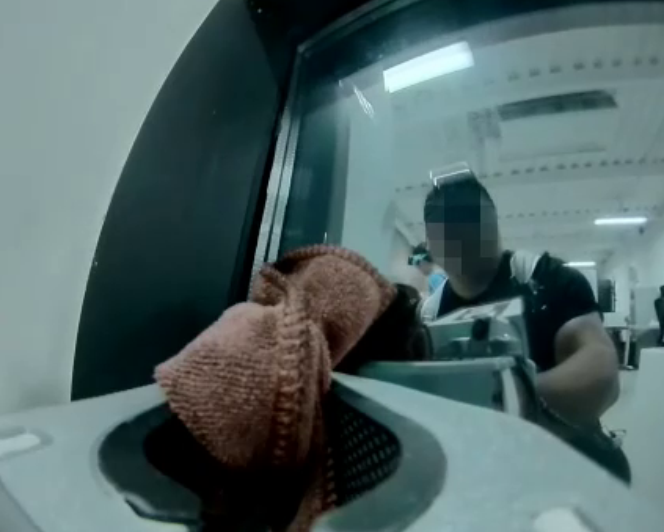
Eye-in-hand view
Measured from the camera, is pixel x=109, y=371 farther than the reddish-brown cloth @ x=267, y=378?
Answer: Yep.
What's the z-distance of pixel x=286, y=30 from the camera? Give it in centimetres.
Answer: 19.4 centimetres.
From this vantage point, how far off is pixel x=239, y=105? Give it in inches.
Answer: 6.1 inches.
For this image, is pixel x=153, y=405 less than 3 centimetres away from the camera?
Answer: Nope.
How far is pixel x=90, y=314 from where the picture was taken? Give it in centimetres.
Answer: 8.1 centimetres.
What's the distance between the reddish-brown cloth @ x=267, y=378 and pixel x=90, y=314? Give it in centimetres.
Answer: 10.5 centimetres.
